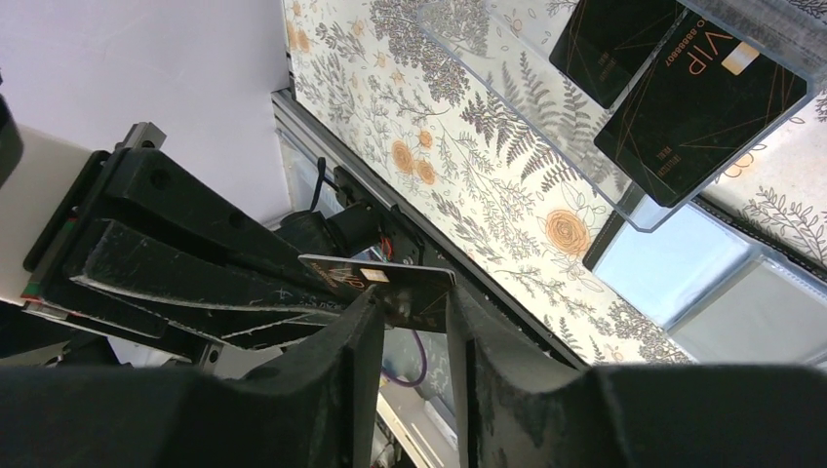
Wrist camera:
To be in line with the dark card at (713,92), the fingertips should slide 132 mm right.
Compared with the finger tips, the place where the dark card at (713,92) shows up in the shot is higher.
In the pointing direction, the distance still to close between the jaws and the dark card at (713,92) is 87 mm.
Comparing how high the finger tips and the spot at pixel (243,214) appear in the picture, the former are lower.
